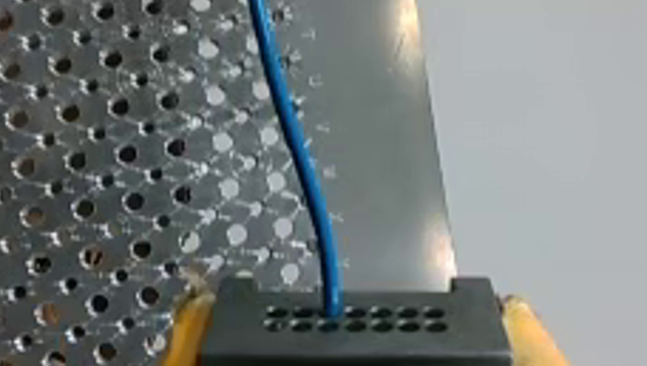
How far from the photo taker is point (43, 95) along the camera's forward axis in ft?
1.161

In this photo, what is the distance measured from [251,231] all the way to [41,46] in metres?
0.113

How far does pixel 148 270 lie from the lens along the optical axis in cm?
35.1

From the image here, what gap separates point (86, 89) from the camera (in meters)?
0.354

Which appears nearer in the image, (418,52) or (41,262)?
(41,262)

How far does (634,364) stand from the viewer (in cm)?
71.0

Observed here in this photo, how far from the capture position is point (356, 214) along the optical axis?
1.193ft

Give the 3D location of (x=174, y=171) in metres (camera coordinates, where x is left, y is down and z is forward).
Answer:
(0.062, -0.005, 0.355)

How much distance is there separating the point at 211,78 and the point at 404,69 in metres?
0.083

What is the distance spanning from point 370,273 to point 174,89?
113mm

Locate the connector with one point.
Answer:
(356,358)

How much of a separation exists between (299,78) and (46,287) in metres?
0.135

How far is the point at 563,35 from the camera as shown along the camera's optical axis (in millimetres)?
659

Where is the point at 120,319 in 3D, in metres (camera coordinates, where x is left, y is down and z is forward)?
(0.083, 0.056, 0.348)

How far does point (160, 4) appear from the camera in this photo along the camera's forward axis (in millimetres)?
362

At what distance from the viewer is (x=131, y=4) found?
1.170 feet
